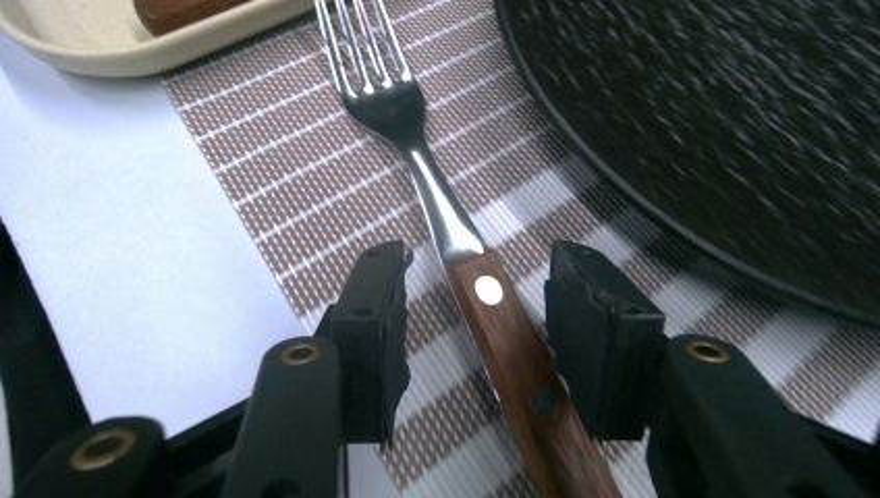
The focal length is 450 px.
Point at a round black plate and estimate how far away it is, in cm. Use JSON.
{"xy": [710, 98], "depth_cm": 13.7}
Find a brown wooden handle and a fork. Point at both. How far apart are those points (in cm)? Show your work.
Brown wooden handle: at (569, 472), depth ~ 7.8 cm
Fork: at (374, 79), depth ~ 14.1 cm
Gap across the image ~ 10.1 cm
Depth gap = 14.1 - 7.8 = 6.3 cm
Straight-line distance = sqrt(gap across the image**2 + depth gap**2) = sqrt(10.1**2 + 6.3**2) = 11.9 cm
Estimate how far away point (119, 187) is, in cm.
12.0
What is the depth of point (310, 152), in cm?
13.0
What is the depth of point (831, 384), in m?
0.115
